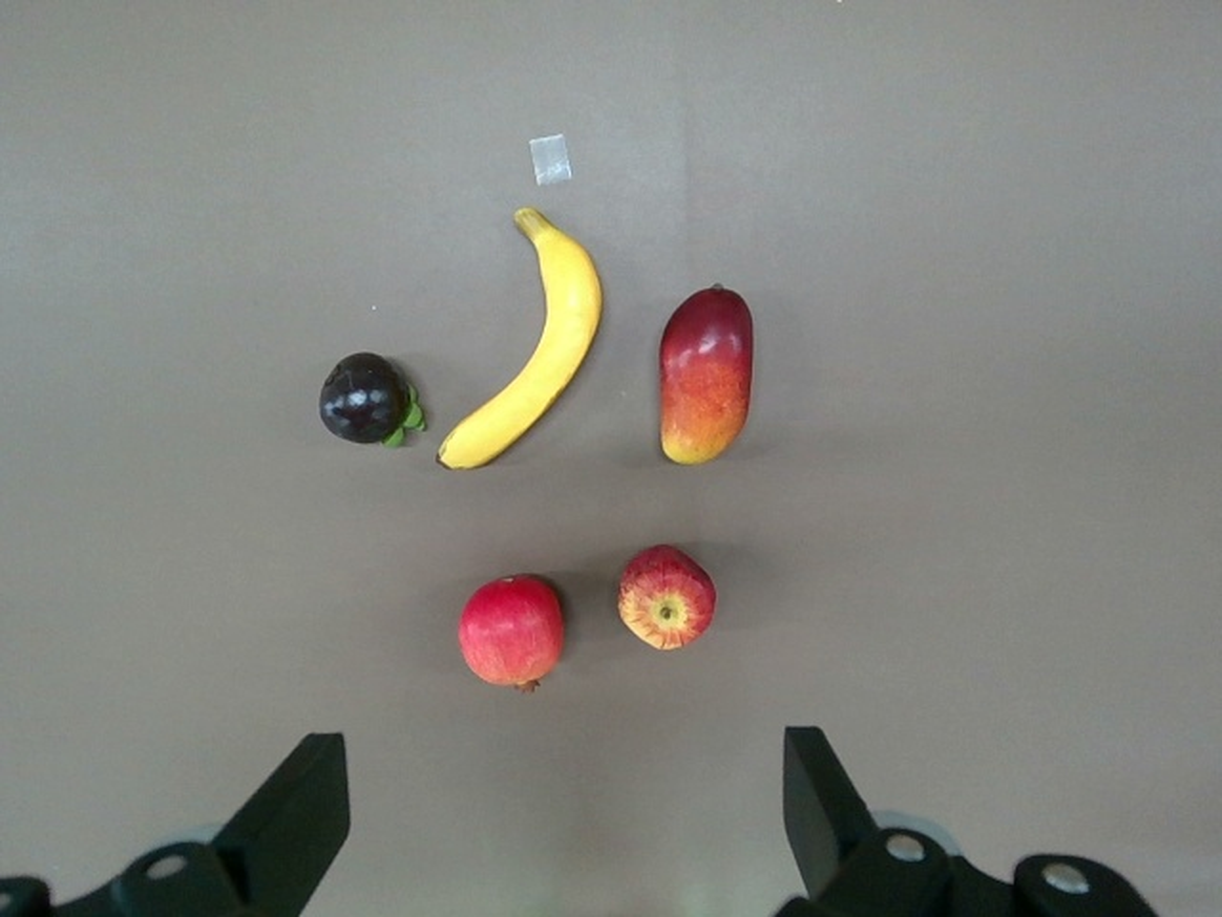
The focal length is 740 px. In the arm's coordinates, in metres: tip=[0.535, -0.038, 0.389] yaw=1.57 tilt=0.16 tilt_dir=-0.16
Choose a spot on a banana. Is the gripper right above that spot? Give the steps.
Banana: at (510, 411)
Where the gripper would land: (615, 421)
Gap right in the picture ≈ -0.071 m
Gap up in the picture ≈ 0.015 m
Picture right, in the arm's axes = (cos(yaw), sin(yaw)) = (cos(1.57), sin(1.57)) = (0.001, 1.000)
Picture up, in the arm's axes = (-sin(yaw), cos(yaw)) = (-1.000, 0.001)
Move = gap right × picture right + gap up × picture up = -0.071 × (0.001, 1.000) + 0.015 × (-1.000, 0.001) = (-0.015, -0.071) m
Target = tip + move = (0.535, -0.038) + (-0.015, -0.071) = (0.520, -0.109) m
Length of the move = √((-0.015)² + (-0.071)²) = 0.073 m
Lined up (within 0.02 m)? 0.073 ≥ 0.02, so no
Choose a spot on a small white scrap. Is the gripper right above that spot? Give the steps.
Small white scrap: at (548, 151)
Where the gripper would land: (615, 421)
Gap right in the picture ≈ -0.041 m
Gap up in the picture ≈ 0.188 m
Picture right, in the arm's axes = (cos(yaw), sin(yaw)) = (cos(1.57), sin(1.57)) = (0.001, 1.000)
Picture up, in the arm's axes = (-sin(yaw), cos(yaw)) = (-1.000, 0.001)
Move = gap right × picture right + gap up × picture up = -0.041 × (0.001, 1.000) + 0.188 × (-1.000, 0.001) = (-0.188, -0.041) m
Target = tip + move = (0.535, -0.038) + (-0.188, -0.041) = (0.347, -0.079) m
Length of the move = √((-0.188)² + (-0.041)²) = 0.192 m
Lined up (within 0.02 m)? 0.192 ≥ 0.02, so no
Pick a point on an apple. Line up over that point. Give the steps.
Apple: at (669, 593)
Where the gripper would land: (615, 421)
Gap right in the picture ≈ 0.037 m
Gap up in the picture ≈ -0.110 m
Picture right, in the arm's axes = (cos(yaw), sin(yaw)) = (cos(1.57), sin(1.57)) = (0.001, 1.000)
Picture up, in the arm's axes = (-sin(yaw), cos(yaw)) = (-1.000, 0.001)
Move = gap right × picture right + gap up × picture up = 0.037 × (0.001, 1.000) + (-0.110) × (-1.000, 0.001) = (0.110, 0.037) m
Target = tip + move = (0.535, -0.038) + (0.110, 0.037) = (0.645, -0.001) m
Length of the move = √(0.110² + 0.037²) = 0.116 m
Lined up before the move (within 0.02 m)? 0.116 ≥ 0.02, so no
